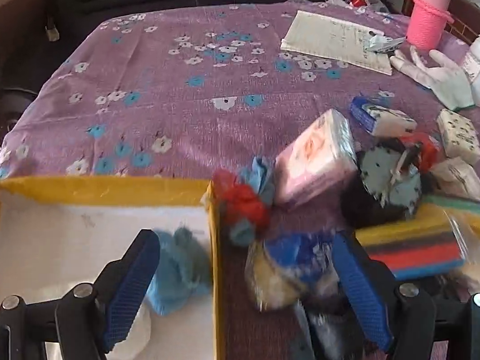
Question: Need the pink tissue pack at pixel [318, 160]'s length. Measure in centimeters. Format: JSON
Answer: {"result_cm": 8.3}

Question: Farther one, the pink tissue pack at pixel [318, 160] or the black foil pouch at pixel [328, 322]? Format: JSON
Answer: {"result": "pink tissue pack"}

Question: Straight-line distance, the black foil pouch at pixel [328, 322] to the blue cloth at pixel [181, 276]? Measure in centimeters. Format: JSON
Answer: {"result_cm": 9.7}

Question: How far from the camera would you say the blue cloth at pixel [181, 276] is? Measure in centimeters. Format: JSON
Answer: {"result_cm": 15.9}

